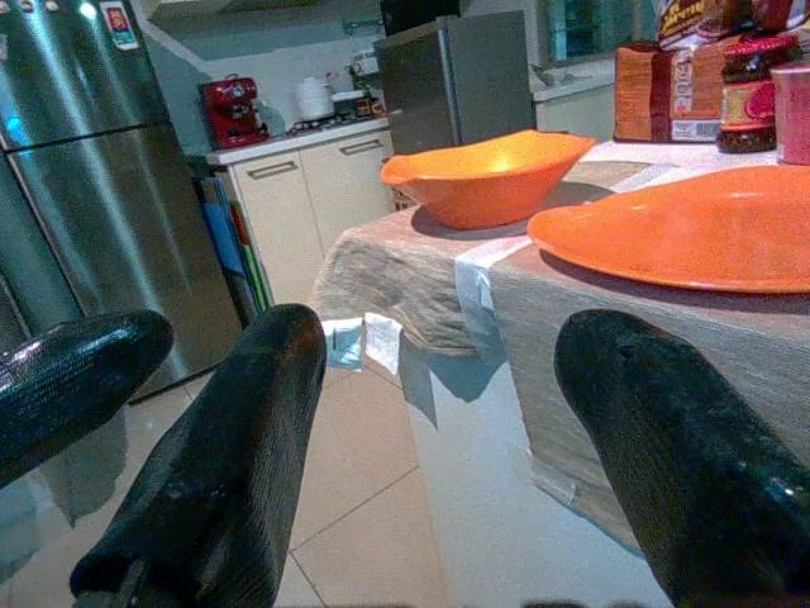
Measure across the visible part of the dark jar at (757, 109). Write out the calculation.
True span ≈ 10.5 cm
Edge pixels: (755, 150), (763, 38)
Span in pixels = √((763 − 755)² + (150 − 38)²) = 112 px
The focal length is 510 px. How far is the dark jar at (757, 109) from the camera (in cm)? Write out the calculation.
Distance = focal length × true span ÷ span in pixels = 510 × 10.5 ÷ 112 = 47.8 cm
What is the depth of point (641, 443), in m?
0.07
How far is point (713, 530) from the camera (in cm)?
6.0
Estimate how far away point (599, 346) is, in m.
0.09
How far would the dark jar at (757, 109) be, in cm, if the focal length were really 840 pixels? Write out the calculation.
Distance = focal length × true span ÷ span in pixels = 840 × 10.5 ÷ 112 = 78.8 cm
